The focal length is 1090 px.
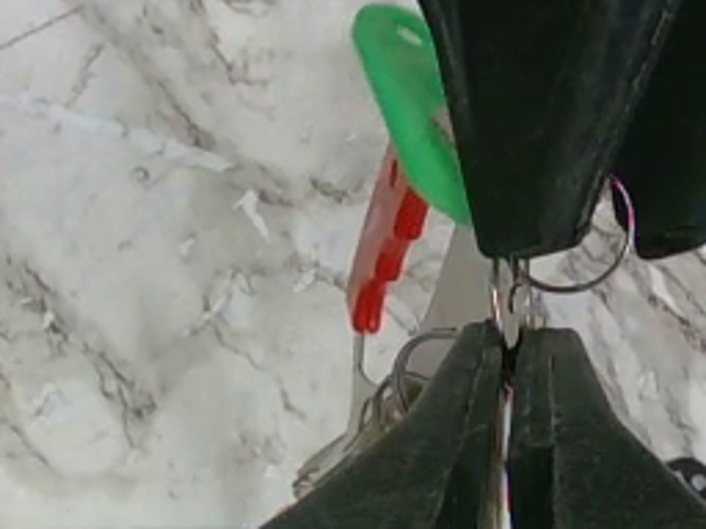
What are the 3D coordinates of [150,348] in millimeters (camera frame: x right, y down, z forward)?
(-67, 28, 392)

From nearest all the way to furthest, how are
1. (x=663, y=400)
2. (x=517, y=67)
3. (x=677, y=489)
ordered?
(x=677, y=489), (x=517, y=67), (x=663, y=400)

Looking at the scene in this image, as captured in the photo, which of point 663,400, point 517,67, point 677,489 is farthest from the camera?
point 663,400

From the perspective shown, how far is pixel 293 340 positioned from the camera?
1.292 ft

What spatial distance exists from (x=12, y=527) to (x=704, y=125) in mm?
311

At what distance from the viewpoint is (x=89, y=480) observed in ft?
1.259

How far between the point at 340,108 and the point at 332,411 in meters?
0.111

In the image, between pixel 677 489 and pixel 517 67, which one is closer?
pixel 677 489

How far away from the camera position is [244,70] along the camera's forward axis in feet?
1.347

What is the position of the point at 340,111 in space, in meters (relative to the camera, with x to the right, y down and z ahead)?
(-0.004, -0.057, 0.409)

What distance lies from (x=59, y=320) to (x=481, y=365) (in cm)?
29.2

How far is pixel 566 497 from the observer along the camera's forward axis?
3.35 inches

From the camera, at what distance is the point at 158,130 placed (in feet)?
1.331

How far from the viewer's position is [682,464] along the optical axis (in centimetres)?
38.8

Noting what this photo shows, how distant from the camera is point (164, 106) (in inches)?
16.03

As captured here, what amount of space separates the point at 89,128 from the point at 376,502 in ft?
1.110

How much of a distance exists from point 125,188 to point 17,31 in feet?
0.227

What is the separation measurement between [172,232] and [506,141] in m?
0.287

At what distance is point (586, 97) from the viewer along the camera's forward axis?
0.375 ft

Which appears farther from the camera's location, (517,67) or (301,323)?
(301,323)

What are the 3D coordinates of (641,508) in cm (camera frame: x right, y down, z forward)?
(2.2, 1.9, 8.2)

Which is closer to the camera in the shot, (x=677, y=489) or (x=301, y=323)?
(x=677, y=489)

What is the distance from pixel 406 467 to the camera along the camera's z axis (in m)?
0.094
